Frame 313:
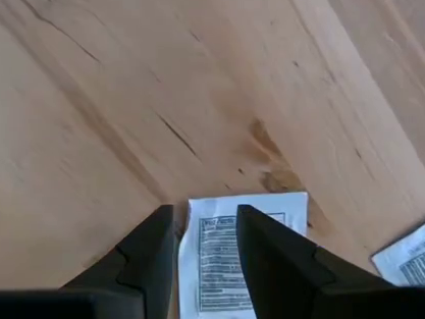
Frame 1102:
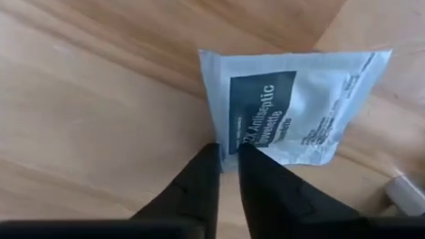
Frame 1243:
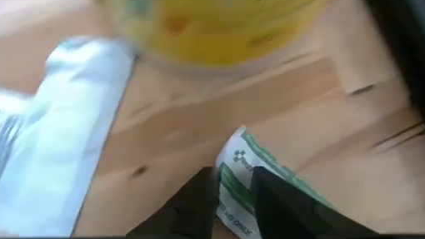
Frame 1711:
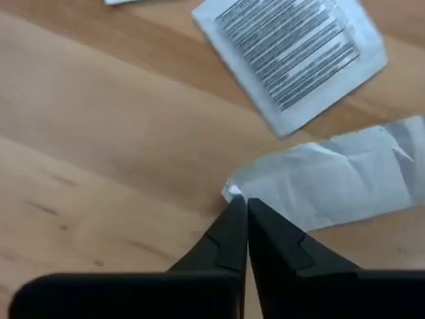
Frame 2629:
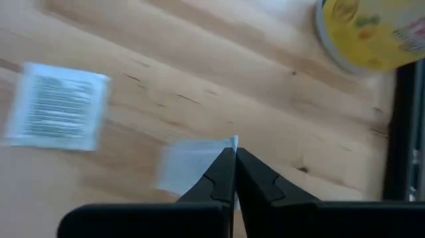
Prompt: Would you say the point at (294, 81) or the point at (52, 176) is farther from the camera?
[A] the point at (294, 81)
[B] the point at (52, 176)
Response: A

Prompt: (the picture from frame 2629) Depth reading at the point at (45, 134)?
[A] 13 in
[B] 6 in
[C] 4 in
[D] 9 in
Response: B

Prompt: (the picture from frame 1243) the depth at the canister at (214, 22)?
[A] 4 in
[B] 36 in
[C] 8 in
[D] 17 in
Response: A

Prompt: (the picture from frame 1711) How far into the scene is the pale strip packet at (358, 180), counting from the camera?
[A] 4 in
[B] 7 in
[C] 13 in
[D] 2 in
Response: A

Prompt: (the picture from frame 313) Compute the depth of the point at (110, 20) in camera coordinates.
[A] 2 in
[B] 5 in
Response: B

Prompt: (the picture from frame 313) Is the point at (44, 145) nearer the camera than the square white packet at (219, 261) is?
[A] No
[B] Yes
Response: B

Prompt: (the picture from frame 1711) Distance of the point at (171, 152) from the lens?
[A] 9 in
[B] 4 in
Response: B

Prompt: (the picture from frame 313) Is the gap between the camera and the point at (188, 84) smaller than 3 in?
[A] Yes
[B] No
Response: B

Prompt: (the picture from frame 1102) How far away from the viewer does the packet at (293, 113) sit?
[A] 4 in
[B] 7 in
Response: A

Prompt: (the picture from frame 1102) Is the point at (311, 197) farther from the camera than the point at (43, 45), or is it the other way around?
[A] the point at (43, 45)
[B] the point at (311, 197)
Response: A

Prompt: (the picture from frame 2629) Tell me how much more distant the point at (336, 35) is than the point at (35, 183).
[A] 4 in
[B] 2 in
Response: B

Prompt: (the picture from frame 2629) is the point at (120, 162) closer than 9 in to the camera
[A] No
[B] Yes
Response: B

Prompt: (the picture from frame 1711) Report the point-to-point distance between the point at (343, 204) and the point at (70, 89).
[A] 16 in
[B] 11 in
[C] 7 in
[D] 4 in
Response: D

